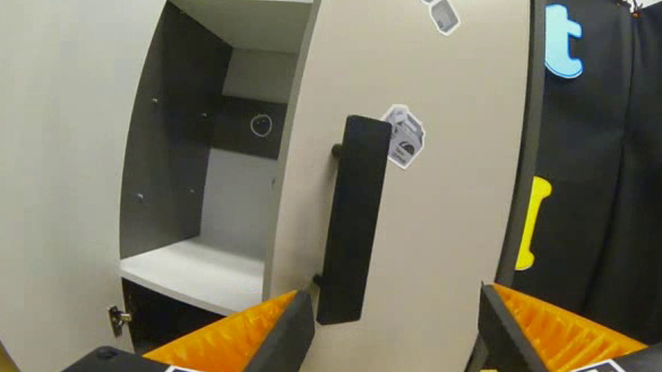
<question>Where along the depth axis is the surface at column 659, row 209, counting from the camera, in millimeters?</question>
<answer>720 millimeters</answer>
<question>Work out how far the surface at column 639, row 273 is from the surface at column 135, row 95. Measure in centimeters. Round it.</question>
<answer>127 centimeters</answer>
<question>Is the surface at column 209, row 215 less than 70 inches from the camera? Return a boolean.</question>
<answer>true</answer>
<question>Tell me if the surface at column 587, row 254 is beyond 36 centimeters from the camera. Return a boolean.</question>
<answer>true</answer>
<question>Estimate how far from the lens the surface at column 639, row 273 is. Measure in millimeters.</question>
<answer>751 millimeters</answer>
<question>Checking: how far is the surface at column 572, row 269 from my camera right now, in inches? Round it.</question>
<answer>35 inches</answer>
